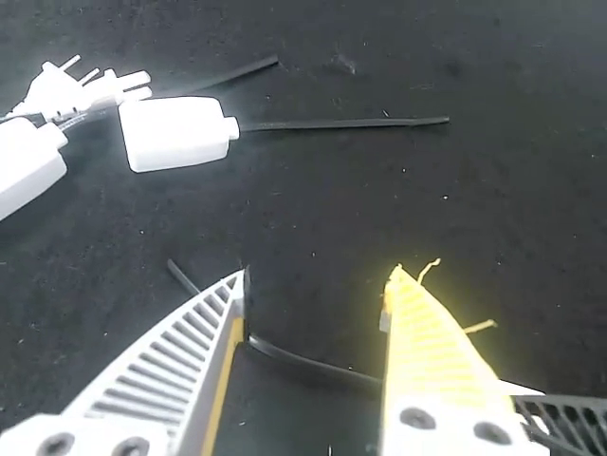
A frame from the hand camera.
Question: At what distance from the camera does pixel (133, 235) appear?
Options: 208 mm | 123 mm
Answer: 208 mm

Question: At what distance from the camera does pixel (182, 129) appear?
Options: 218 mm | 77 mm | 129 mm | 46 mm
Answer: 218 mm

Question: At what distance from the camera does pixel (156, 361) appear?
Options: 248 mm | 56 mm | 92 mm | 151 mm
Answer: 92 mm

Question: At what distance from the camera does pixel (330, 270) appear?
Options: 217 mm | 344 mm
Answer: 217 mm

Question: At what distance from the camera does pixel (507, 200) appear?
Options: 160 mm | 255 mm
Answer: 255 mm

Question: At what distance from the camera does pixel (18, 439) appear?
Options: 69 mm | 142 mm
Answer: 69 mm

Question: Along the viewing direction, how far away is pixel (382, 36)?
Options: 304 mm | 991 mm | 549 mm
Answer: 304 mm

